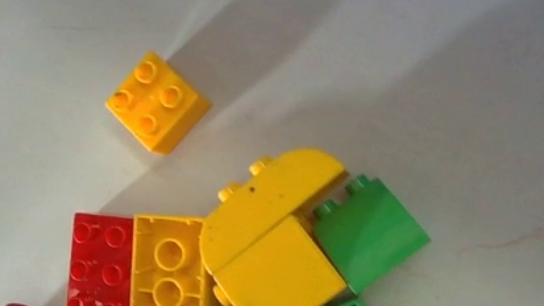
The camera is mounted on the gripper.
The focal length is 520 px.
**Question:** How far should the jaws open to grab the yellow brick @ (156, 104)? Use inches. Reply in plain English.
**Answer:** The breadth of the yellow brick @ (156, 104) is about 1.4 inches.

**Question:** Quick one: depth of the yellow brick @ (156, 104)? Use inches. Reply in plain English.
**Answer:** From the viewpoint of this photo, the yellow brick @ (156, 104) is 8.6 inches away.

